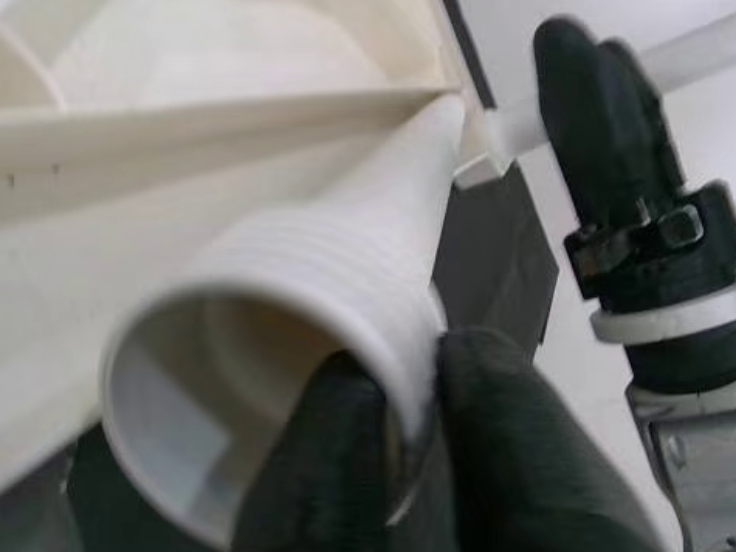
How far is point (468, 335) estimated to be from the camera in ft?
0.296

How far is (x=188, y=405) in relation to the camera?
106 mm

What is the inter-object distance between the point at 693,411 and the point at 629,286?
5.6cm

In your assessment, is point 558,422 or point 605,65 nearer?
point 558,422

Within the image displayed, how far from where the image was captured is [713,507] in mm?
242

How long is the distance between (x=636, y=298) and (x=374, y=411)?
0.615 ft

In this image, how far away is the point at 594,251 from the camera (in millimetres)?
233

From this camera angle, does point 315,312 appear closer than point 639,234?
Yes

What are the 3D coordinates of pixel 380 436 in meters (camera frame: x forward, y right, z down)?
(0.072, 0.001, 0.019)

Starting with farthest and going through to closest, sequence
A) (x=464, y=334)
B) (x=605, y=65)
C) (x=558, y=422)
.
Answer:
(x=605, y=65) > (x=464, y=334) > (x=558, y=422)

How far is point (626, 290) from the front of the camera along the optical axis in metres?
0.233

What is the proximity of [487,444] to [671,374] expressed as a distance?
0.665 ft

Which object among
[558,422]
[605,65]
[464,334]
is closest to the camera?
[558,422]

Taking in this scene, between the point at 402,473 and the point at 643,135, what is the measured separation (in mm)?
172

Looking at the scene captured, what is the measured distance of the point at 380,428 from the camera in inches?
2.89

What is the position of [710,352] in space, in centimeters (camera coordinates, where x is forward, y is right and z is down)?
(23.1, 12.7, 2.9)

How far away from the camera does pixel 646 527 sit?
0.063 m

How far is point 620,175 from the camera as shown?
0.705 ft

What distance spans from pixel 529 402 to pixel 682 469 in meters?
0.214

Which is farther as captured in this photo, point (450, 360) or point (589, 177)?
point (589, 177)

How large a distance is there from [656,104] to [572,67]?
0.032 m

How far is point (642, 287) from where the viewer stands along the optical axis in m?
0.230

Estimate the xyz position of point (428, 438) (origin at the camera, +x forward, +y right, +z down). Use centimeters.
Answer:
(8.3, 0.8, 2.2)
